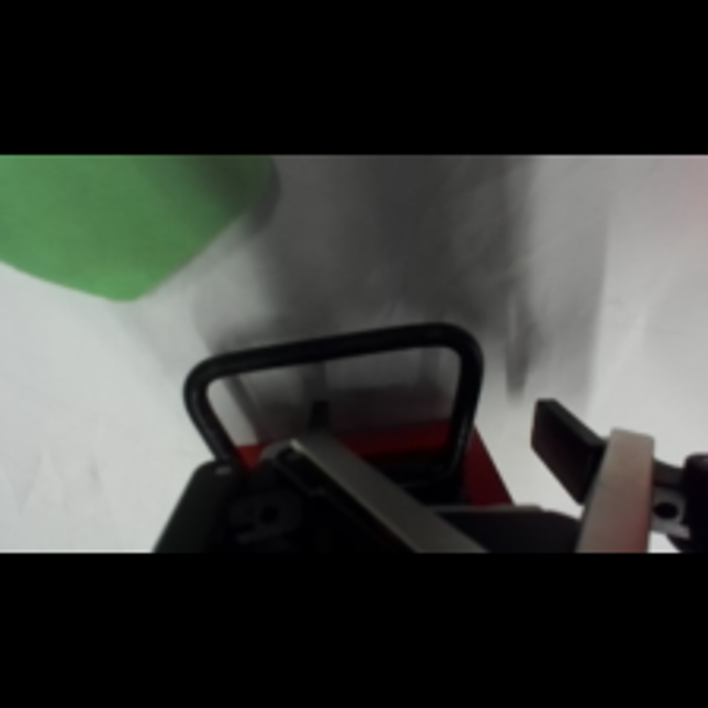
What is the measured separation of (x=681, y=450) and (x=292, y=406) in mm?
202

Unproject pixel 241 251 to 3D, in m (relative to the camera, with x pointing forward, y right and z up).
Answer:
(0.144, -0.043, 0.041)

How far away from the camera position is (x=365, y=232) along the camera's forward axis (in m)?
0.143

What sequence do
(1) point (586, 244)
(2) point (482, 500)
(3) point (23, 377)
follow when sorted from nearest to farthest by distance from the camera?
(2) point (482, 500), (1) point (586, 244), (3) point (23, 377)

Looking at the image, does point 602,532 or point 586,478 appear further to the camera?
point 586,478

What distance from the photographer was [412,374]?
0.173m

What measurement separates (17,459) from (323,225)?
0.627 ft

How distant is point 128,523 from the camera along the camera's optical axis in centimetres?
21.3

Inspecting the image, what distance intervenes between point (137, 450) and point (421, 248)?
165mm

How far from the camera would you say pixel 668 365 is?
0.174 metres

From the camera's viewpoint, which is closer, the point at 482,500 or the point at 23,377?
the point at 482,500

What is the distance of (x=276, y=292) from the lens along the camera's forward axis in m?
0.153

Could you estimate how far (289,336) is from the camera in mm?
162

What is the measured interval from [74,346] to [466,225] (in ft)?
0.548

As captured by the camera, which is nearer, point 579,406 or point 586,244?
point 586,244

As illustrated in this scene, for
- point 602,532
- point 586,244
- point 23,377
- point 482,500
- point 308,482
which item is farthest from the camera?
point 23,377

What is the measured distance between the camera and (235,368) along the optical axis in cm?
13.5

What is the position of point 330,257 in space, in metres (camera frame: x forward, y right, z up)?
(0.147, -0.010, 0.039)

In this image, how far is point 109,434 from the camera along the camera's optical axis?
0.604 ft

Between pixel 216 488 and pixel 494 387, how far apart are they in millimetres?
131

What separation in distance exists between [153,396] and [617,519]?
175 millimetres

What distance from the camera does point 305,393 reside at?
0.176 meters

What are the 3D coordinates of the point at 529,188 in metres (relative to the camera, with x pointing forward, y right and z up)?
(0.137, 0.062, 0.061)
